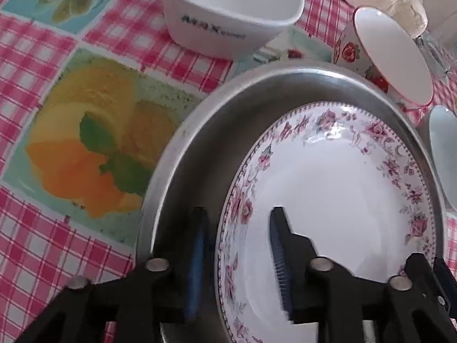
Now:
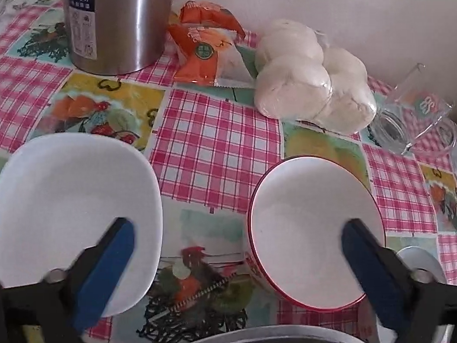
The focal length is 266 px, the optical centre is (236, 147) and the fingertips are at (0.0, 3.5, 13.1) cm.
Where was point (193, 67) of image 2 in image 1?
out of view
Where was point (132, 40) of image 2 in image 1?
out of view
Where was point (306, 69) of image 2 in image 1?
out of view
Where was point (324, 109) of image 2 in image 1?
[390, 8]
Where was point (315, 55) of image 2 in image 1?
out of view
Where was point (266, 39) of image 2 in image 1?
out of view
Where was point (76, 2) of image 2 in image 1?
out of view
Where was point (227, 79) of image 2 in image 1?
out of view
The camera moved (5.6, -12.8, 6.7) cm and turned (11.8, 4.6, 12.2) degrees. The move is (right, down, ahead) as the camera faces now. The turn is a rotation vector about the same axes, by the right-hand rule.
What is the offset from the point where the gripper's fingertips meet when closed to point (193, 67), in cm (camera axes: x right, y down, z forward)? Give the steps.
Match in image 1: out of view, so can't triangulate
Estimated depth ≈ 26.2 cm
Right of the camera ≈ -4.4 cm
Down from the camera ≈ -8.2 cm
From the fingertips = (right, down, depth) - fingertips = (-4.4, -8.2, 26.2) - (0.0, 3.5, 13.1) = (-4.4, -11.7, 13.1) cm
Would closing now pinch that exact spot? no
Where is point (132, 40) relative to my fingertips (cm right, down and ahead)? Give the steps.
Match in image 1: out of view, so can't triangulate
Estimated depth ≈ 24.6 cm
Right of the camera ≈ -10.8 cm
Down from the camera ≈ -11.1 cm
From the fingertips = (right, down, depth) - fingertips = (-10.8, -11.1, 24.6) - (0.0, 3.5, 13.1) = (-10.8, -14.6, 11.5) cm
Would closing now pinch that exact spot? no
